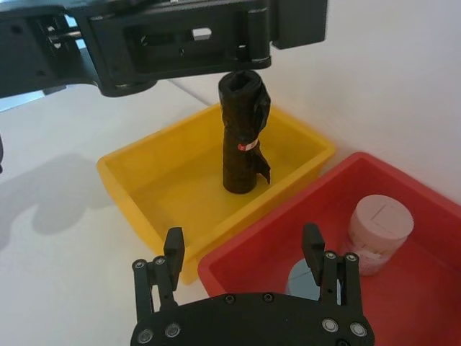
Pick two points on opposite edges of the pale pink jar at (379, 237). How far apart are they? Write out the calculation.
Actual size ≈ 5.1 cm
Edges: (352, 213), (395, 252)
Apparent size = √((395 - 352)² + (252 - 213)²) = 58 px
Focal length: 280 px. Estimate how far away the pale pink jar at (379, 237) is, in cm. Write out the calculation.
Depth = focal length × actual size / apparent size = 280 × 5.1 / 58 = 24.6 cm
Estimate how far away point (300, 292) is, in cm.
21.0
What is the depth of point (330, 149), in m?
0.342
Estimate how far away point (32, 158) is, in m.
0.453
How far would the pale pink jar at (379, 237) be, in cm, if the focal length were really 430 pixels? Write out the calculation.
Depth = focal length × actual size / apparent size = 430 × 5.1 / 58 = 37.8 cm
